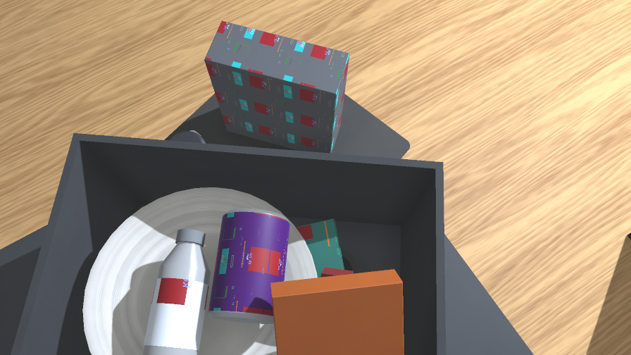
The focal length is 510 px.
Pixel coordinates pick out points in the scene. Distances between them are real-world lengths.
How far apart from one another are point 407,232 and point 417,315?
14.0 cm

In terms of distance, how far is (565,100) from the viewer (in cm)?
157.6

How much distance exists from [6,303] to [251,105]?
432 mm

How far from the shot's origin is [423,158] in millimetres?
1497

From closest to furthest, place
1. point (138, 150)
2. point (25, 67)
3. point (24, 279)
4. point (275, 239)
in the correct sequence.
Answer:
1. point (275, 239)
2. point (138, 150)
3. point (24, 279)
4. point (25, 67)

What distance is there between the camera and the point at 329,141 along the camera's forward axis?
729 millimetres

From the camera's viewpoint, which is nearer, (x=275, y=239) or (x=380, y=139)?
(x=275, y=239)

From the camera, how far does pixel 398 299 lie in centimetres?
48.0

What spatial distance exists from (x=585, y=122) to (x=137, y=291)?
144.4 cm

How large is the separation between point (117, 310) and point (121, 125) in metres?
1.084

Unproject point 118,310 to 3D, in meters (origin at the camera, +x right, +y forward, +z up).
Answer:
(-0.211, 0.547, -0.143)

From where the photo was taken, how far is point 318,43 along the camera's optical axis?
1641 mm

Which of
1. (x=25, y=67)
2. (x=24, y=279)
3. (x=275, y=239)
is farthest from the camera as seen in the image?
(x=25, y=67)

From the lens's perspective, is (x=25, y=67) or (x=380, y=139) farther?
(x=25, y=67)

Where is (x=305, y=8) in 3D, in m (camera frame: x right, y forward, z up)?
(-0.031, 1.691, 0.559)

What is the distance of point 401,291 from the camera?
0.478 meters

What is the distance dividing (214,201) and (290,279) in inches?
5.10

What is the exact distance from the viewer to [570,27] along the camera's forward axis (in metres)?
1.678

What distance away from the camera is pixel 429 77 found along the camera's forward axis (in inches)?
62.99

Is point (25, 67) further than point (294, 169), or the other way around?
point (25, 67)

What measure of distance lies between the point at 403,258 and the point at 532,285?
0.823 meters

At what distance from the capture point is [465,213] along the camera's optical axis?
4.711ft

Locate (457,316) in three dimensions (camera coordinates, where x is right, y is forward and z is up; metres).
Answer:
(0.195, 0.703, -0.191)
